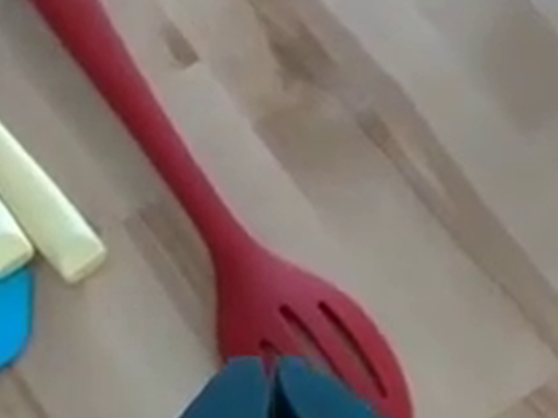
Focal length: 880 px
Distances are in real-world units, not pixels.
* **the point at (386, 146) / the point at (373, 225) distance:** 3.3 cm
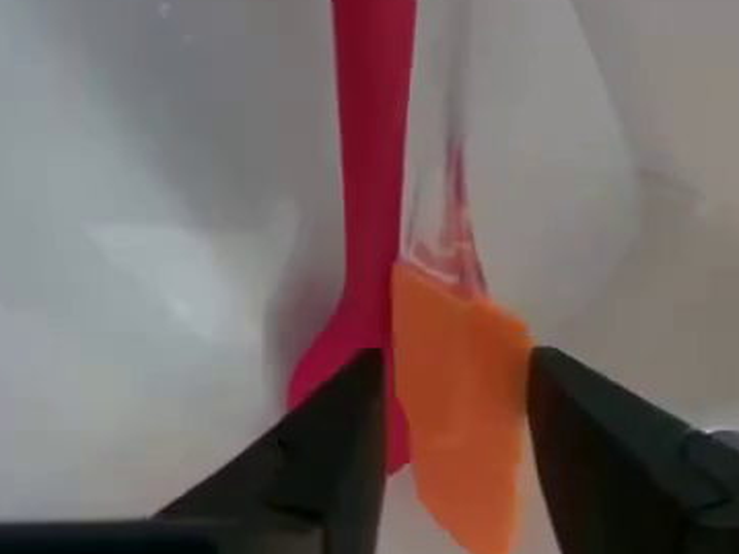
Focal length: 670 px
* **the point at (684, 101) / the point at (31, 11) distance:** 11.4 cm
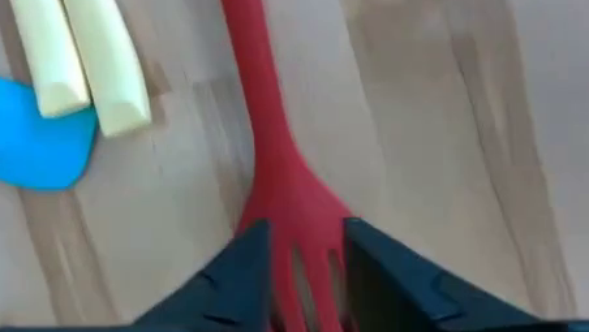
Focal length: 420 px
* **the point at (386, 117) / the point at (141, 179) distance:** 9.7 cm
